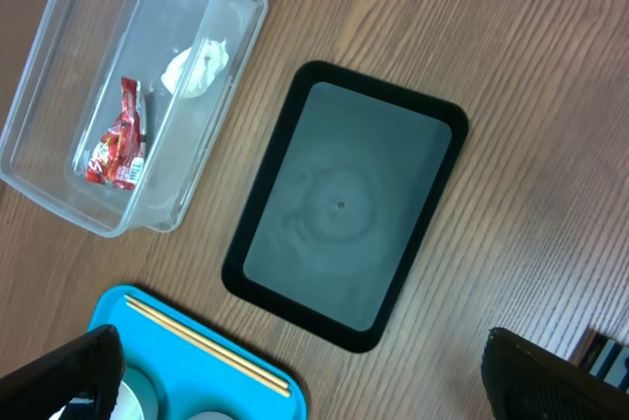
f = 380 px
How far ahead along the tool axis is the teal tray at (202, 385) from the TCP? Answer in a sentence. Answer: The approach-axis offset between the TCP and the teal tray is 26.4 cm.
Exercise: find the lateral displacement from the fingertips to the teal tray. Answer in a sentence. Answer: The horizontal offset in the image from the tool tip to the teal tray is 12.6 cm left.
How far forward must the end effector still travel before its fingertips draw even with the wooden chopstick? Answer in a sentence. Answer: Looking down the gripper's axis, the fingertips are behind the wooden chopstick by 28.0 cm.
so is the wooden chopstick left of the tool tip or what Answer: yep
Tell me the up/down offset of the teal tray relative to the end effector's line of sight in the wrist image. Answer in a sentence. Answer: On the wrist cam picture, the teal tray is away from where the fingers aim, vertically, by 32.6 cm down.
